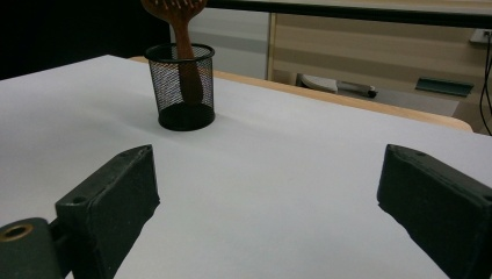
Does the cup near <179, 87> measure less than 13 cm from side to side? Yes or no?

Yes.

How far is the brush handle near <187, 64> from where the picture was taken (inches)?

Approximately 11.7 in.

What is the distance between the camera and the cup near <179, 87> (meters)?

Approximately 0.311 m.

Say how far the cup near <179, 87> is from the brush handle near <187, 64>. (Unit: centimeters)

Approximately 3.1 cm.

